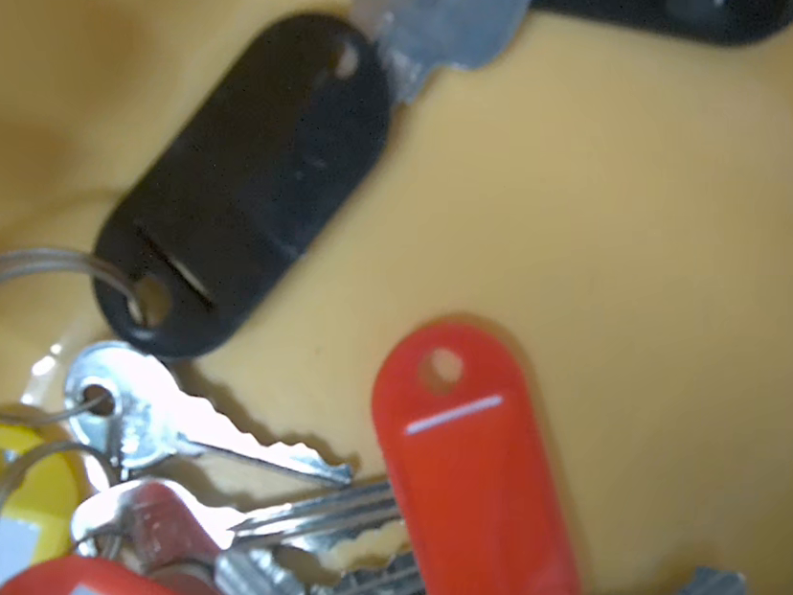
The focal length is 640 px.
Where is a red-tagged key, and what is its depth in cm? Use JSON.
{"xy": [450, 400], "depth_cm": 8.9}
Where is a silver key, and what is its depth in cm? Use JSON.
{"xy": [443, 9], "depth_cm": 8.1}
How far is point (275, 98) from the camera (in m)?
0.082
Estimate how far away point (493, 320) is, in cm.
9.2
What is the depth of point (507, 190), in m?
0.089
